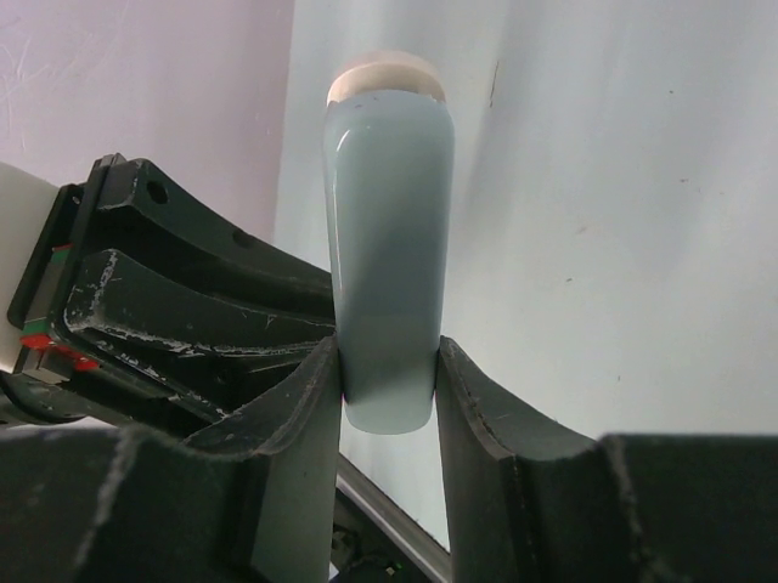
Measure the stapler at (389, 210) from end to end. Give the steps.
True size: about 10.4 cm
Opposite edges: (389, 52), (389, 434)
Size in the image = 434 - 52 = 382 px
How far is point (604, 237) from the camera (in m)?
0.238
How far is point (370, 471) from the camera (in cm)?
40.0
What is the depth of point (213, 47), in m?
0.438
